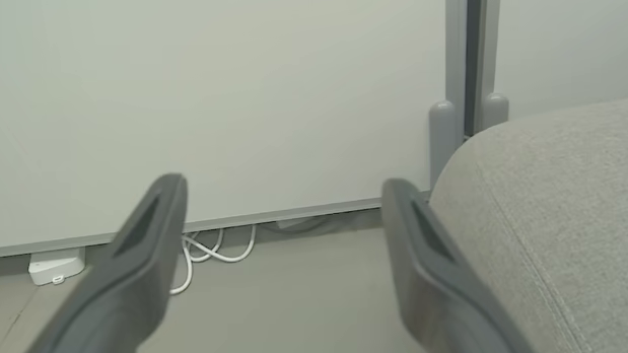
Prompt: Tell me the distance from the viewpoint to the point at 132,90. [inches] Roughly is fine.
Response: Approximately 29 in

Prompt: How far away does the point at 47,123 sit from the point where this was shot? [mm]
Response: Approximately 745 mm

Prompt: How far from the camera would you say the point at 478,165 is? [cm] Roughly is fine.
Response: Approximately 44 cm

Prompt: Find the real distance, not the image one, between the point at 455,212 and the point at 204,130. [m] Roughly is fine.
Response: Approximately 0.45 m

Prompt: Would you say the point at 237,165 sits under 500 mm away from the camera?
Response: No

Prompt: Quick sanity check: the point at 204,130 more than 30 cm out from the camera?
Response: Yes

